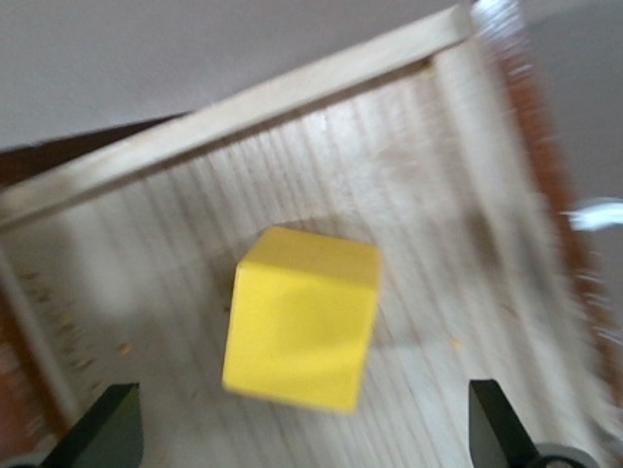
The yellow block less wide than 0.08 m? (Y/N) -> Y
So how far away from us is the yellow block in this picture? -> 0.193 m
